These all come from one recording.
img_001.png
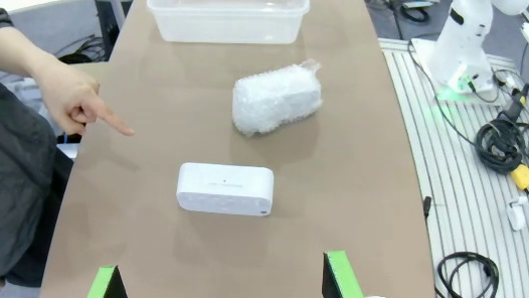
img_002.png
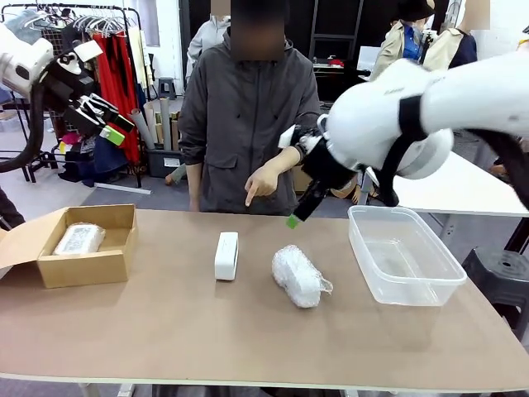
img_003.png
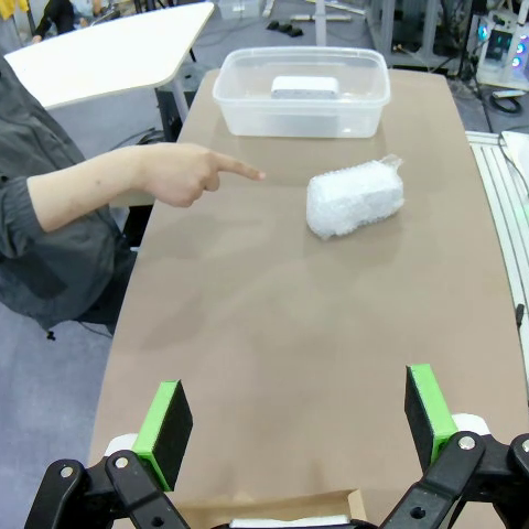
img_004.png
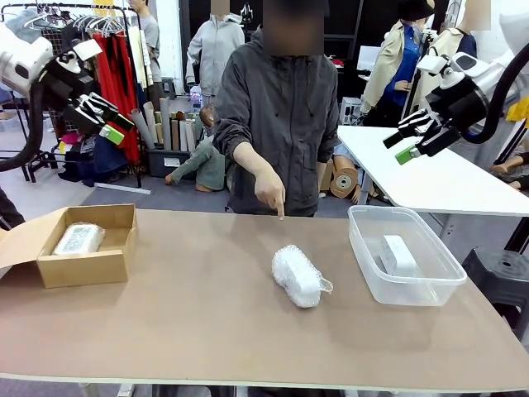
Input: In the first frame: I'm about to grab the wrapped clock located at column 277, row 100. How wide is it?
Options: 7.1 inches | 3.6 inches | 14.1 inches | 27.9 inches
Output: 3.6 inches
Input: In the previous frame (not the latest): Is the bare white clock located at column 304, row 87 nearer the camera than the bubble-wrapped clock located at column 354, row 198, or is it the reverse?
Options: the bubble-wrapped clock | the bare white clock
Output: the bubble-wrapped clock
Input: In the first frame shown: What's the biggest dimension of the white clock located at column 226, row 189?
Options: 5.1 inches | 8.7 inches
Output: 5.1 inches
